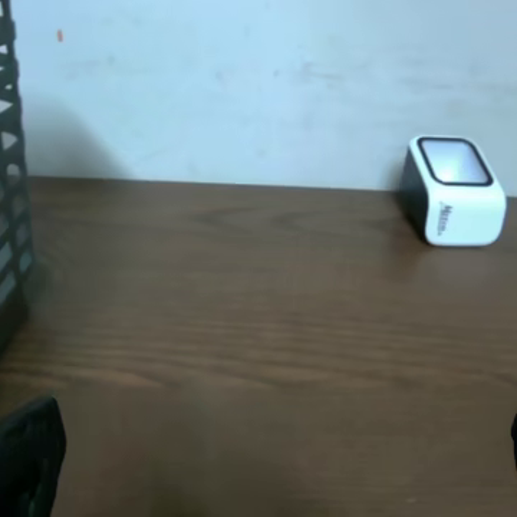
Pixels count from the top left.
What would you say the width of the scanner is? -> My estimate is 5.1 inches.
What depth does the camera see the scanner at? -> About 19.4 inches from the camera.
